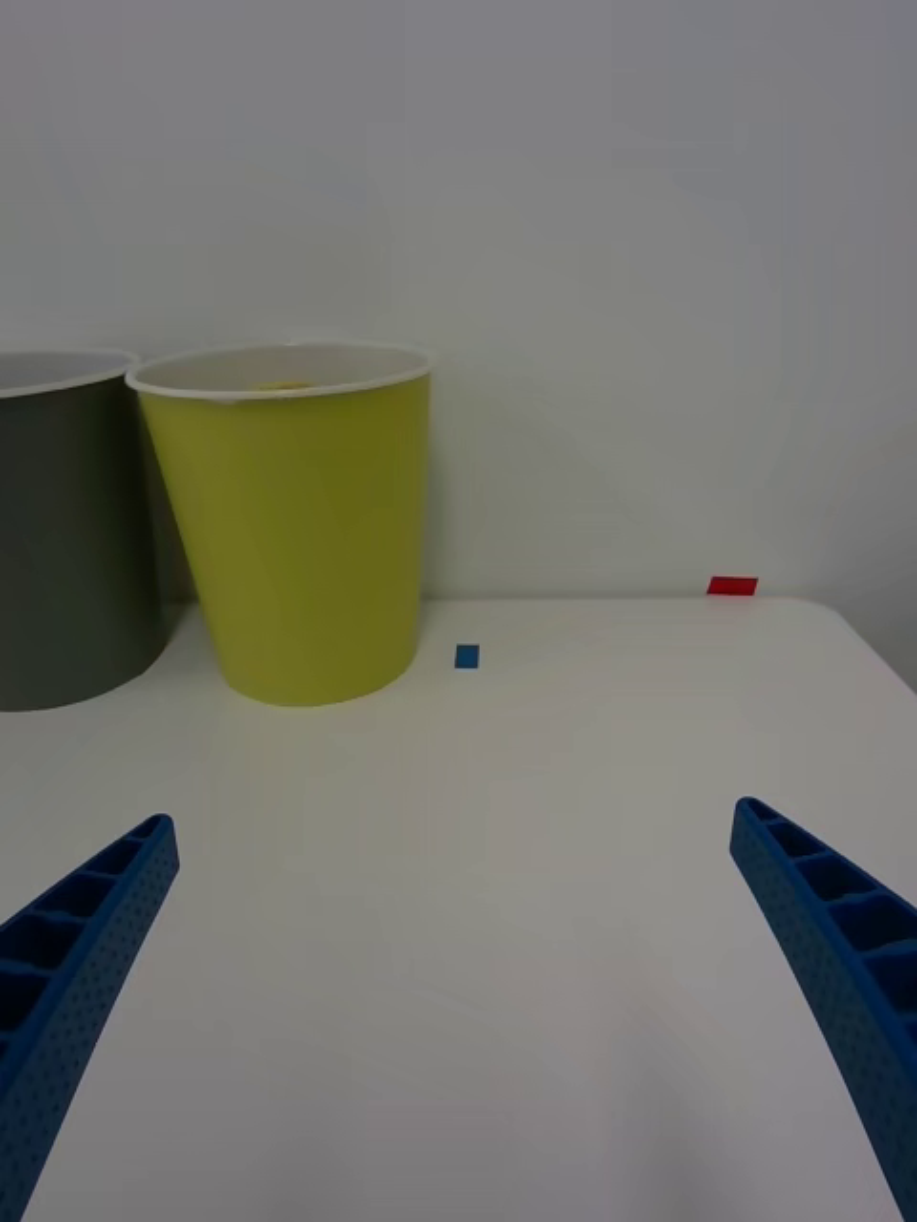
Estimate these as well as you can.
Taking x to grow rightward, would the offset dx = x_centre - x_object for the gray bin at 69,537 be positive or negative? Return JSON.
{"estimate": "positive"}
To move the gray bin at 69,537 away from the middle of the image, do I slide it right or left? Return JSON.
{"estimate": "left"}
